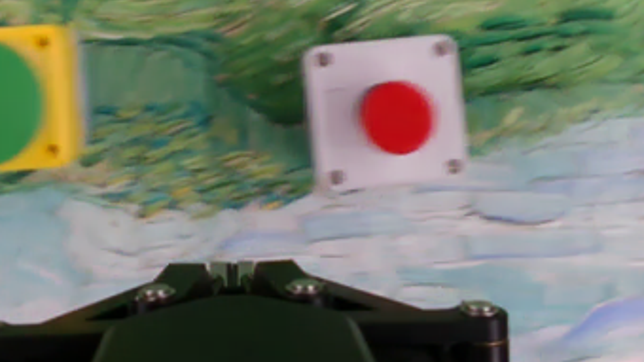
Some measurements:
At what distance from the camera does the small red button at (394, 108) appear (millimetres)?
About 396 mm
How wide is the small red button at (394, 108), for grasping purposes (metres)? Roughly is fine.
About 0.03 m
